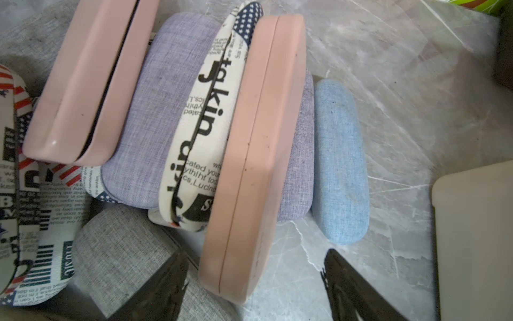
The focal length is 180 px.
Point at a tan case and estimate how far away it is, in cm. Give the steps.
Position in the image: (241, 228)
Opposite edges: (224, 298), (291, 15)
Span in the image = √((291 - 224)² + (298 - 15)²) = 291 px
Physical span ≈ 15.0 cm
Depth = focal length × physical span / span in the image = 180 × 15.0 / 291 = 9.3 cm
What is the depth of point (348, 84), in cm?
23.8
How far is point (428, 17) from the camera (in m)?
0.289
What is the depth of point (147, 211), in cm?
15.4
